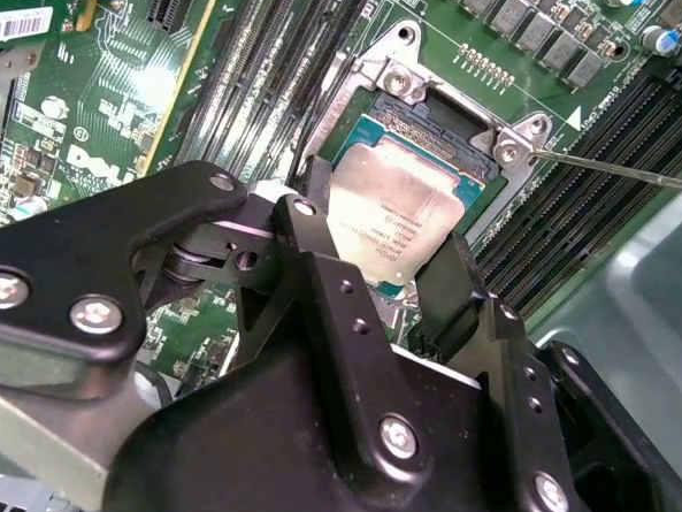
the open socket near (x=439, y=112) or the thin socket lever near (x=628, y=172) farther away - the open socket
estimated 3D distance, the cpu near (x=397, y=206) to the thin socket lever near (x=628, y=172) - 66mm
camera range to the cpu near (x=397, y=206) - 149mm
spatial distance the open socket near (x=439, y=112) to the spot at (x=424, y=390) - 105mm
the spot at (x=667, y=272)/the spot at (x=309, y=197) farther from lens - the spot at (x=667, y=272)
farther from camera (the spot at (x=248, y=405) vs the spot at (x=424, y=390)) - the spot at (x=424, y=390)
